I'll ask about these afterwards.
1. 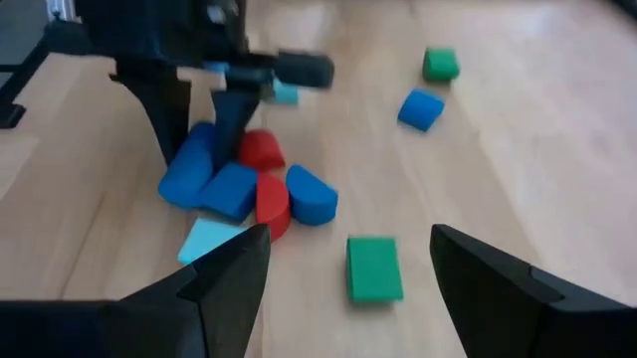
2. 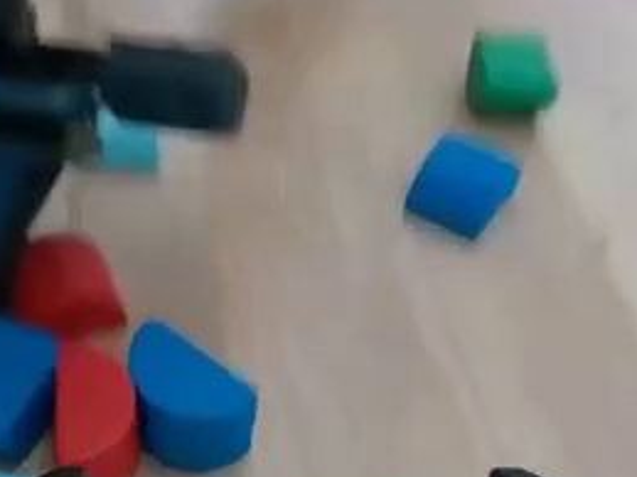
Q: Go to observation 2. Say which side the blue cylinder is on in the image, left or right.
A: right
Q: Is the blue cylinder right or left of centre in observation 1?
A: right
